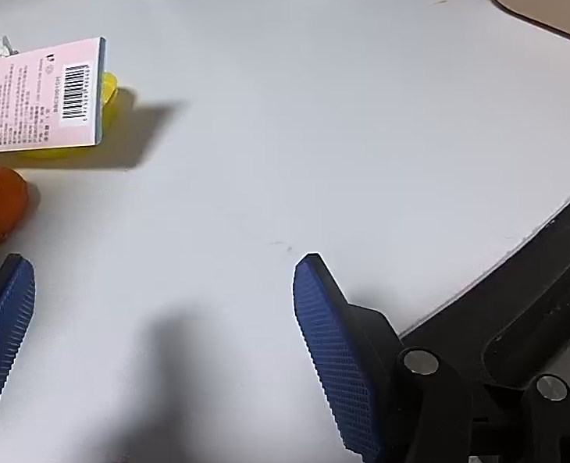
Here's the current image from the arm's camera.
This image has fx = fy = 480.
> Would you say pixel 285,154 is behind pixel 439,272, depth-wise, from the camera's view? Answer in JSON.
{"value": true}
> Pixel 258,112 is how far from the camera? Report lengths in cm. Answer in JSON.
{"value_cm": 26.4}
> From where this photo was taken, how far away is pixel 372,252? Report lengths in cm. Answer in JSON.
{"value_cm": 19.5}
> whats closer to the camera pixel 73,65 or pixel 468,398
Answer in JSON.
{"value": "pixel 468,398"}
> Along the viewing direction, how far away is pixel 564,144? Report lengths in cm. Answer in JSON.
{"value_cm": 23.5}
